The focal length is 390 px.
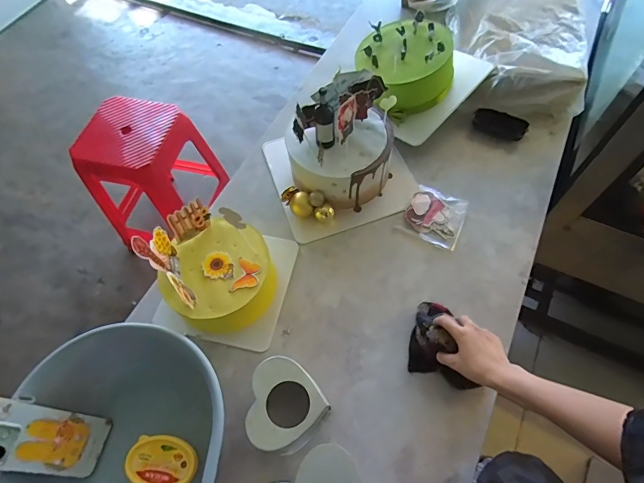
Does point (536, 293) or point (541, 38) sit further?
point (536, 293)

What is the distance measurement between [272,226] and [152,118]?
2.271ft

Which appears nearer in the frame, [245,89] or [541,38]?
[541,38]

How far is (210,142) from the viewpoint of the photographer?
177.6cm

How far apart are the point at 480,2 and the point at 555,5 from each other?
0.540 ft

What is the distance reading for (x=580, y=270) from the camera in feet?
2.986

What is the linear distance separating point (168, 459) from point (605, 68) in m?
1.182

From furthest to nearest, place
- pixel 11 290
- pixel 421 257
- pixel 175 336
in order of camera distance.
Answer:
pixel 11 290, pixel 421 257, pixel 175 336

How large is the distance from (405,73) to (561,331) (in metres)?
0.944

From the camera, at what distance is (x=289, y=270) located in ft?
2.284

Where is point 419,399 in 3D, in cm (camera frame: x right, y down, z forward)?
(14.6, 23.6, 57.6)

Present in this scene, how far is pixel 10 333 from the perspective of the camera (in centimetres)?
139.5

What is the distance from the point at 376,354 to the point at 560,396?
26.0 cm

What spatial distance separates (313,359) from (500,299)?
1.083ft

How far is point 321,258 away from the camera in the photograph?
0.704 metres

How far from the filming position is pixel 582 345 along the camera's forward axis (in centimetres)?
117.3

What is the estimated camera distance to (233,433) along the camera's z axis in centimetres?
56.9

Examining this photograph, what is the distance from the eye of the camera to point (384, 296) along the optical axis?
66.8 centimetres

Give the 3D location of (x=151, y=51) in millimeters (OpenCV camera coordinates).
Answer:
(-904, -1009, 2077)

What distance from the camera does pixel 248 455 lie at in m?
0.562

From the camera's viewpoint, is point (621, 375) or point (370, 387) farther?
point (621, 375)

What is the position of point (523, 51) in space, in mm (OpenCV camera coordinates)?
(417, -391, 792)

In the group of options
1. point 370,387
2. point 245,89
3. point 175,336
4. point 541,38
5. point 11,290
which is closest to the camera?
point 175,336
